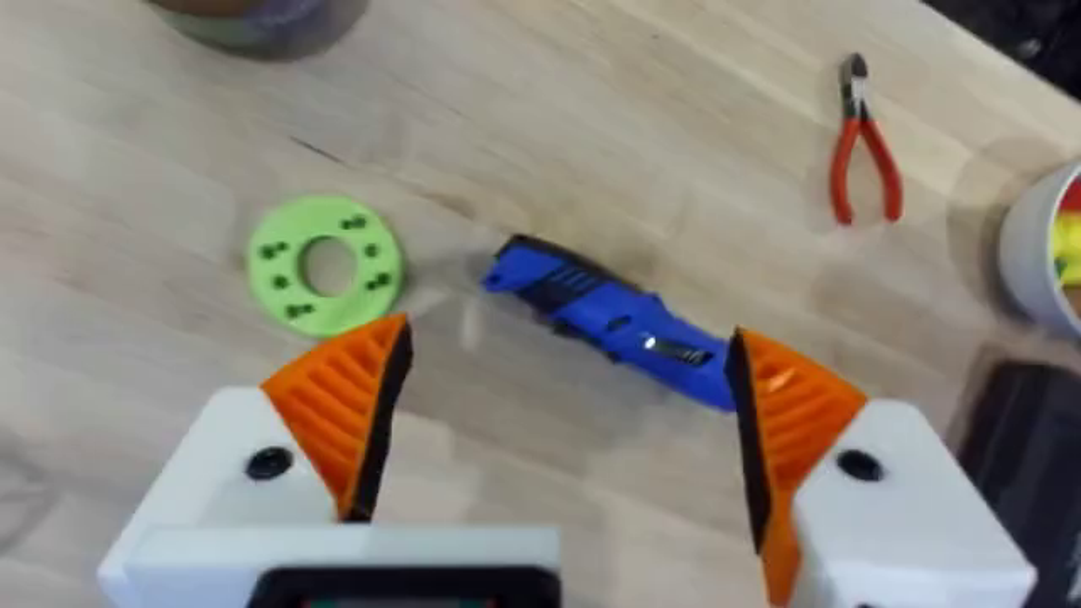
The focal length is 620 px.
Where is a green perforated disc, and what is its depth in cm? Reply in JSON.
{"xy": [313, 218], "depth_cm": 37.7}
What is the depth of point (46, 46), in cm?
35.9
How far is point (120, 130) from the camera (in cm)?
37.0
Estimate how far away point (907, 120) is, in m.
0.496
